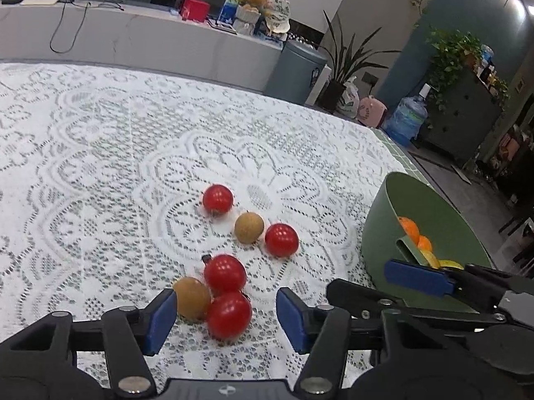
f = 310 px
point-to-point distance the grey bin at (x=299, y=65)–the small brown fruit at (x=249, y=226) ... 151.6 cm
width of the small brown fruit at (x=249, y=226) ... 2.5 cm
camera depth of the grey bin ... 147.7 cm
